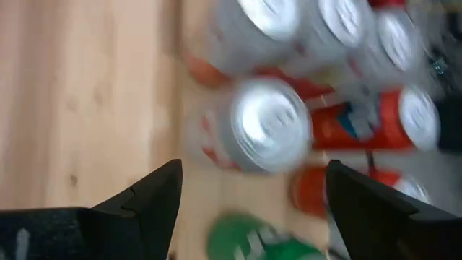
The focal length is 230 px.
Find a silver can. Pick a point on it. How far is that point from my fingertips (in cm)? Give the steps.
Where the fingertips would meet: at (255, 170), depth ≈ 10.9 cm
Silver can: at (249, 132), depth ≈ 13.6 cm
Forward = object depth - fingertip depth = 13.6 - 10.9 = 2.7 cm
Right of the fingertips ≈ -0.1 cm
Down from the fingertips ≈ -1.8 cm
Straight-line distance = √(forward² + right² + down²) = √(2.7² + (-0.1)² + (-1.8)²) = 3.2 cm
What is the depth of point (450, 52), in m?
2.12
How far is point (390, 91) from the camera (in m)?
0.21
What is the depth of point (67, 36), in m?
0.25
